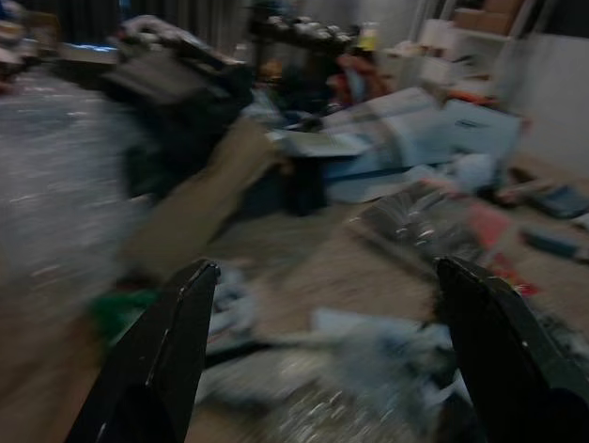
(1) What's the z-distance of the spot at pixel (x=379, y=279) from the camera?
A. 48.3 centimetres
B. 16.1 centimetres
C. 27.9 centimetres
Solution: C
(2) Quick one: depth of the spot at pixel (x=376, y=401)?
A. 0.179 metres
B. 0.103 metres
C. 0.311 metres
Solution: A
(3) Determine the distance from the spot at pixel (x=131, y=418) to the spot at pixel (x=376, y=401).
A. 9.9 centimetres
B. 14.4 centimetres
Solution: B
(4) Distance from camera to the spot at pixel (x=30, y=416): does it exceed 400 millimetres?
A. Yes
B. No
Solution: B
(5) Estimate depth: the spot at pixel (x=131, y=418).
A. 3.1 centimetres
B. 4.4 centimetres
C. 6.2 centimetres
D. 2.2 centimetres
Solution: C
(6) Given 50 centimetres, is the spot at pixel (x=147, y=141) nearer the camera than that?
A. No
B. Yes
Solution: B
